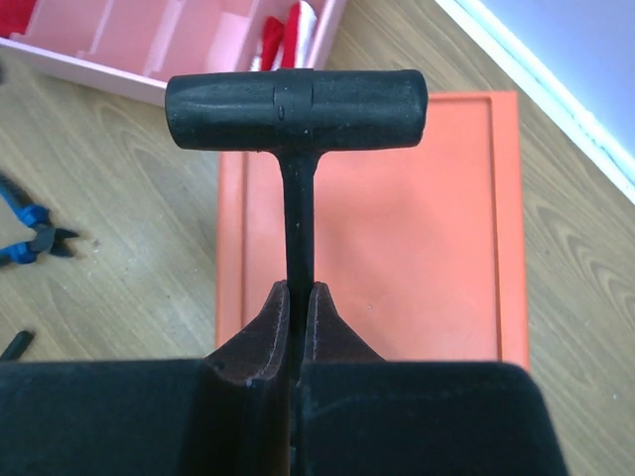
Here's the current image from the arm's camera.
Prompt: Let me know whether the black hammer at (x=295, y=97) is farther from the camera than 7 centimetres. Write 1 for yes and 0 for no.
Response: 1

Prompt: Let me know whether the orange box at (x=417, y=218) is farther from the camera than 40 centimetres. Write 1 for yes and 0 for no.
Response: 0

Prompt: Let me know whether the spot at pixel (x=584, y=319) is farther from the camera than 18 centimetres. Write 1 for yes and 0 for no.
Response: 1

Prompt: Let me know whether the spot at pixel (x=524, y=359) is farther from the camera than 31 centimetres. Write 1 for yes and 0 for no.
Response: 0

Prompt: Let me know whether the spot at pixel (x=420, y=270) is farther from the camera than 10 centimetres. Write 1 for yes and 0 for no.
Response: 1

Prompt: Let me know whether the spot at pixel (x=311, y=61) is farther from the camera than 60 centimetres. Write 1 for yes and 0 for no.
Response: 0

